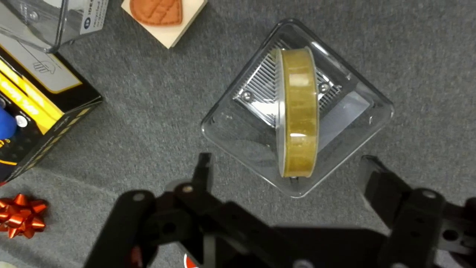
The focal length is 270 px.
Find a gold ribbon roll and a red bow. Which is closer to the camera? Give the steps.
Gold ribbon roll: at (300, 111), depth ~ 15.8 cm
Red bow: at (22, 216), depth ~ 33.6 cm
Compare the depths: 15.8 < 33.6
Closer to the camera: gold ribbon roll
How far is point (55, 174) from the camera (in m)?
0.33
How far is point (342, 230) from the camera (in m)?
0.10
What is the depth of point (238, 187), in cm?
31.6
